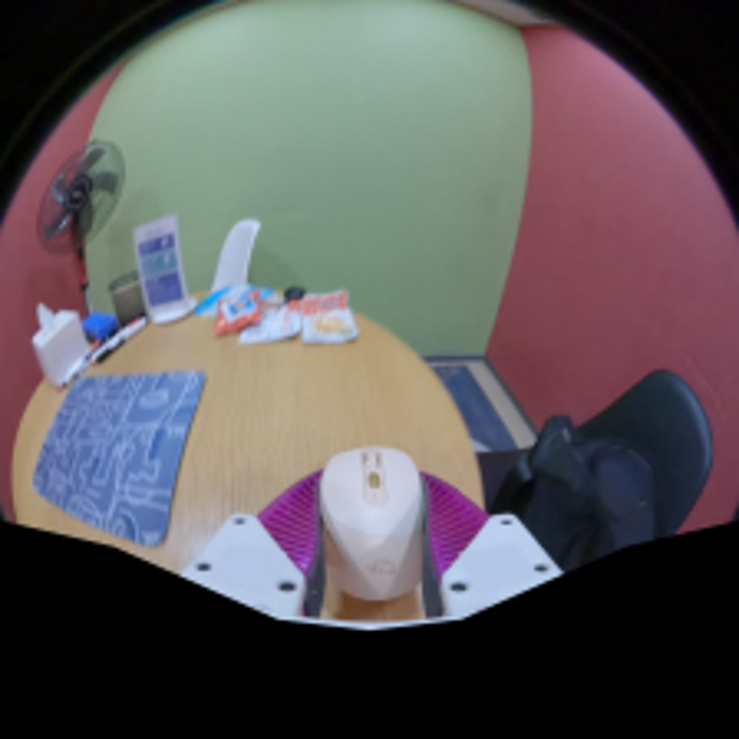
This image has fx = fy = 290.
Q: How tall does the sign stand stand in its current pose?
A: ~185 millimeters.
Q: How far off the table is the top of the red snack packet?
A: ~33 millimeters.
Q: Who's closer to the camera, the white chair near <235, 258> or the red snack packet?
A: The red snack packet.
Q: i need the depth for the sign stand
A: ~439 millimeters.
